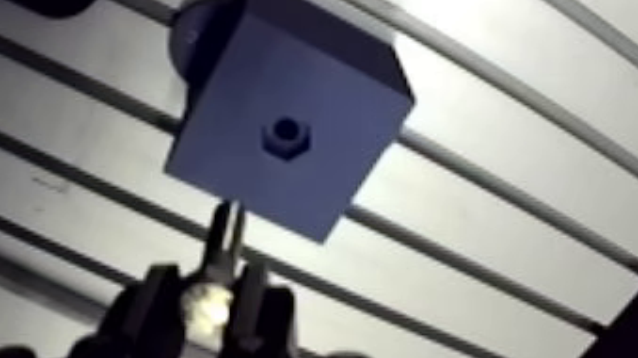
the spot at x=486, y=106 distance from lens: 351 mm
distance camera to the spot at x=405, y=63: 339 mm
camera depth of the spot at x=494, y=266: 397 mm
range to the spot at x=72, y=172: 369 mm
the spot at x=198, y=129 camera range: 277 mm
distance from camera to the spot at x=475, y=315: 414 mm
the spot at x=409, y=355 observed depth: 428 mm
